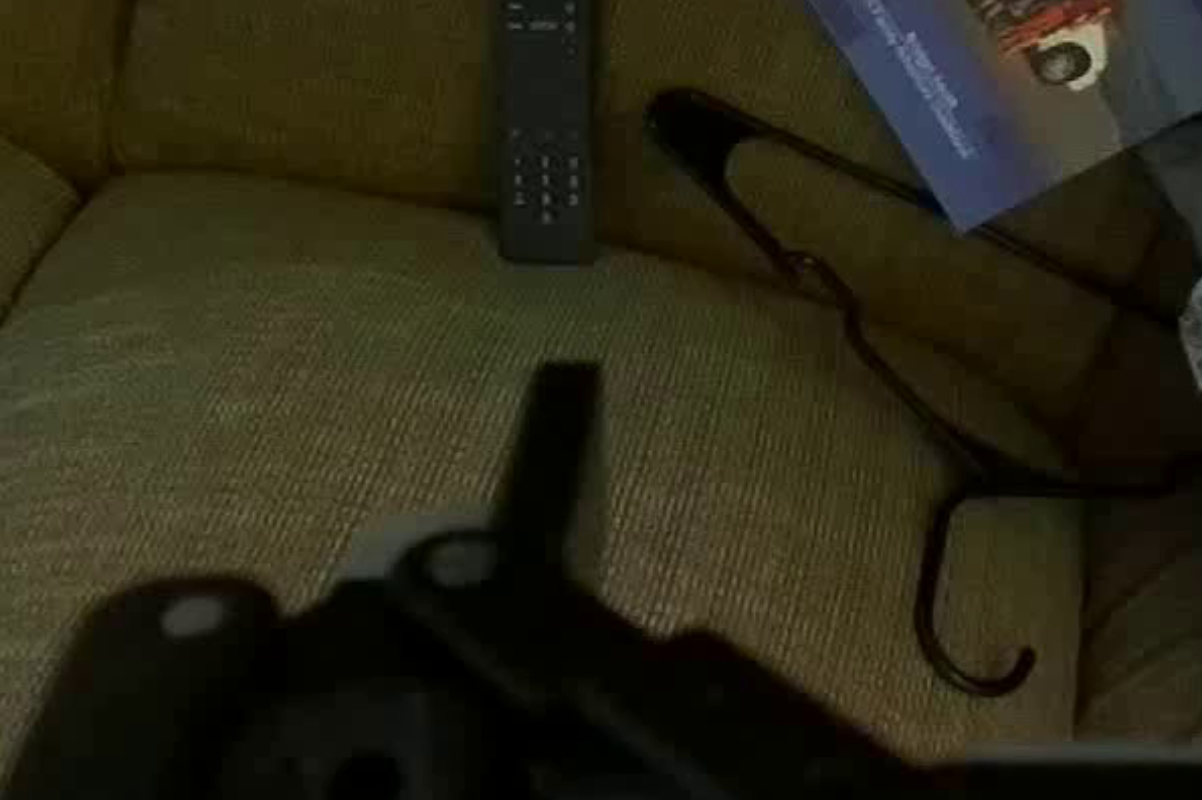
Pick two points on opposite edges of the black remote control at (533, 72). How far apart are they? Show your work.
Actual span: about 4.7 cm
Edges: (494, 73), (595, 72)
Span in pixels = sqrt((595 - 494)^2 + (73 - 72)^2) = 101 px
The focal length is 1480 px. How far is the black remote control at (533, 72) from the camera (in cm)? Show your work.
Depth = focal length * actual span / span in pixels = 1480 * 4.7 / 101 = 68.9 cm
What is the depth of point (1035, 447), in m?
0.74
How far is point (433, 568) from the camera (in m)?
0.11
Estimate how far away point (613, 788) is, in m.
0.09
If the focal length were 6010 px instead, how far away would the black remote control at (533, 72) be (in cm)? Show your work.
Depth = focal length * actual span / span in pixels = 6010 * 4.7 / 101 = 279.7 cm
